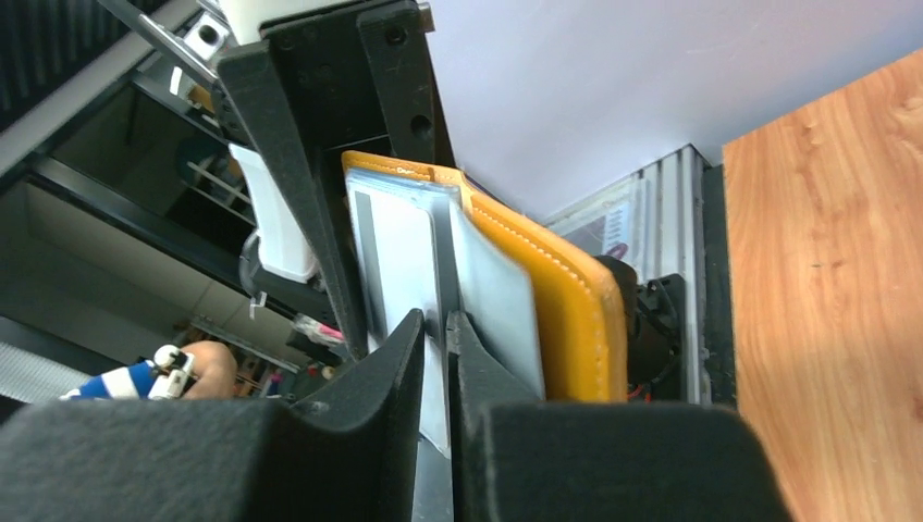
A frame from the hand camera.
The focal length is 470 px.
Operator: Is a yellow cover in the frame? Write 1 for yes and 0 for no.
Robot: 1
